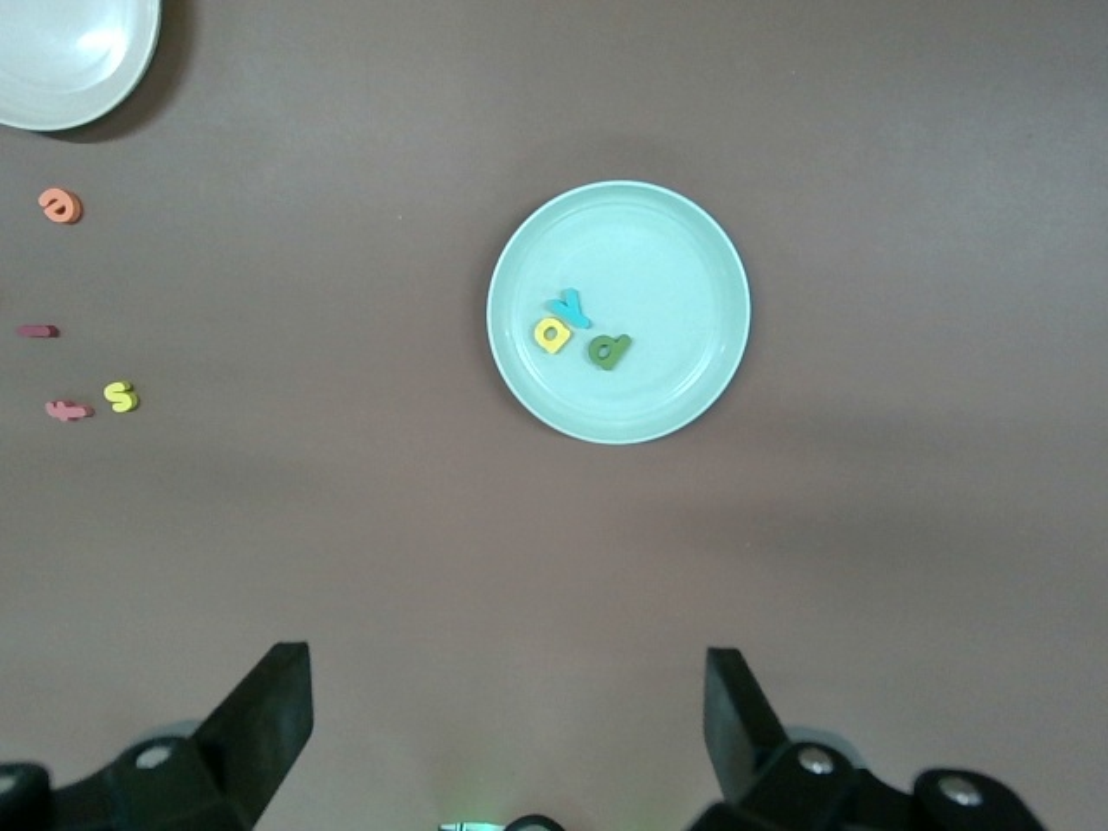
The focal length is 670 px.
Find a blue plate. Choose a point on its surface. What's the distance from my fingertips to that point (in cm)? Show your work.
Where the fingertips would meet: at (514, 662), depth ≈ 16.4 cm
Blue plate: at (651, 267), depth ≈ 51.6 cm
Ahead = object depth − fingertip depth = 51.6 − 16.4 = 35.2 cm
Right of the fingertips ≈ 8.3 cm
Down from the fingertips ≈ -17.6 cm
Distance = √(ahead² + right² + down²) = √(35.2² + 8.3² + (-17.6)²) = 40.2 cm
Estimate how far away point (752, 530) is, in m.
0.572
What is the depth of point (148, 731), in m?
0.647
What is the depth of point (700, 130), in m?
0.495
